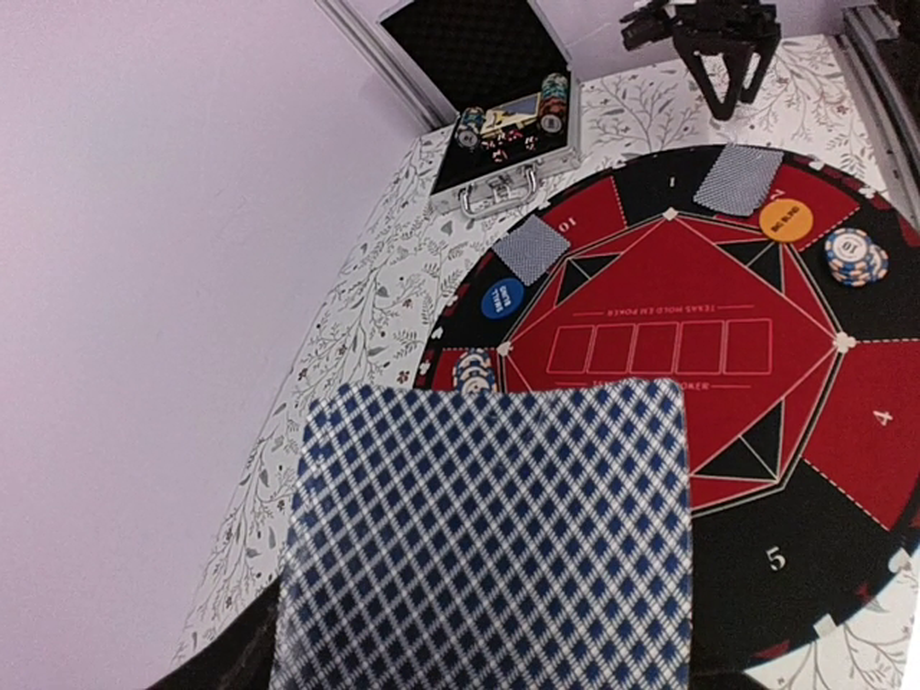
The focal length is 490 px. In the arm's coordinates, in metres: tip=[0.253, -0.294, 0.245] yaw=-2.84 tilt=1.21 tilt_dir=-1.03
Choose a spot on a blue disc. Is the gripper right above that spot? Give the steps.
Blue disc: pixel (503, 301)
Where the gripper would land: (458, 586)
Offset right in the image: about -0.092 m (as if seen from straight overhead; perspective puts the point's pixel right of the landing spot)
Offset up in the image: about 0.317 m
Image right, in the arm's axes = (cos(yaw), sin(yaw)) = (cos(-2.84), sin(-2.84)) = (-0.955, -0.297)
Image up, in the arm's axes = (-sin(yaw), cos(yaw)) = (0.297, -0.955)
Move = offset right * image right + offset up * image up = -0.092 * (-0.955, -0.297) + 0.317 * (0.297, -0.955) = (0.182, -0.275) m
Target = tip + move = (0.253, -0.294) + (0.182, -0.275) = (0.435, -0.569) m
Length of the move = sqrt(0.182^2 + (-0.275)^2) = 0.330 m
Lined up (within 0.02 m)? 0.330 >= 0.02, so no
